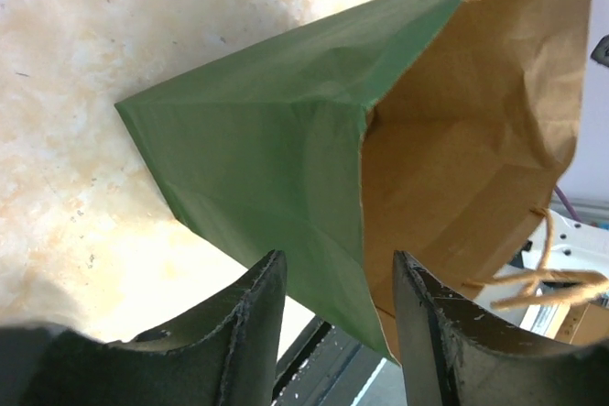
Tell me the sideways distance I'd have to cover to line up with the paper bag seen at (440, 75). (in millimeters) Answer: right by 78 millimeters
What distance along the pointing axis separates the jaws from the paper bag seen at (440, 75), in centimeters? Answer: 18.8 centimeters
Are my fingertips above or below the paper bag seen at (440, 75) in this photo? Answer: below
